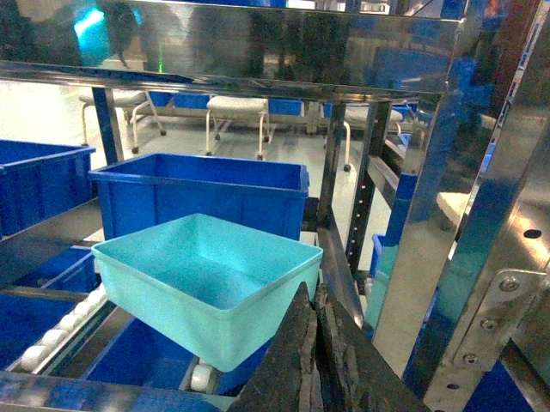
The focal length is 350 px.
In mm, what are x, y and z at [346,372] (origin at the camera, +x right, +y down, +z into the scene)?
(13, 31, 68)

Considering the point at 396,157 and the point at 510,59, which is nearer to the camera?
the point at 510,59

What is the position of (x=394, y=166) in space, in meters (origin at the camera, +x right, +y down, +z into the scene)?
(0.296, -0.124, 0.903)

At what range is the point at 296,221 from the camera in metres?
0.783

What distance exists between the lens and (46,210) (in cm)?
91.9

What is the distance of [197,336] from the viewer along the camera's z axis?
464 millimetres

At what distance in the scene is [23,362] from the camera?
0.449 metres

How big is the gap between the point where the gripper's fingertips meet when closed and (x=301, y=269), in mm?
460

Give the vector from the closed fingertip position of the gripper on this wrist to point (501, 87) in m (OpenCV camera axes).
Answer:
(0.119, -0.097, 0.098)

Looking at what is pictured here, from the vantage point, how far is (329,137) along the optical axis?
0.786 m

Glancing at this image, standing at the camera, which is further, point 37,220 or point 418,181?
point 37,220

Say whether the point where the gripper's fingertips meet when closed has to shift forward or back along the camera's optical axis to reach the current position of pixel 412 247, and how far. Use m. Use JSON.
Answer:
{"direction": "forward", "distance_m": 0.149}

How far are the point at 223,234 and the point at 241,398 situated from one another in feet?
2.194

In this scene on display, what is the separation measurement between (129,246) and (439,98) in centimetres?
58.3

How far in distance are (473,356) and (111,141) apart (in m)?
1.056

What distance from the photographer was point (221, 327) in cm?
43.1

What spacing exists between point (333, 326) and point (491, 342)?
0.320m

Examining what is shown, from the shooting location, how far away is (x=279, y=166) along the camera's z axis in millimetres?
1062

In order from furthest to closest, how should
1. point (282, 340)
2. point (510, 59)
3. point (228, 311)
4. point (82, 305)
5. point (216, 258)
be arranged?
point (216, 258) → point (82, 305) → point (228, 311) → point (510, 59) → point (282, 340)

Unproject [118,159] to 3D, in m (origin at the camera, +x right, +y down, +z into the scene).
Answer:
(-0.507, -0.171, 1.070)

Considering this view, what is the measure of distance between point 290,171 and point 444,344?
0.792 meters

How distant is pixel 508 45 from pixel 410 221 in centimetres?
11.5

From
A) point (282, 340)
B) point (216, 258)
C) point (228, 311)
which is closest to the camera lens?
point (282, 340)

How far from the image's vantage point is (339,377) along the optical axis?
0.227 feet

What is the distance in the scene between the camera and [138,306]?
0.532m

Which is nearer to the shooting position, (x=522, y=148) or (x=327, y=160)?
(x=522, y=148)

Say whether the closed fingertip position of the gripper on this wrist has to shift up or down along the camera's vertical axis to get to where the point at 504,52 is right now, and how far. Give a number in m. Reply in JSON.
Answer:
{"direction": "up", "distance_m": 0.112}
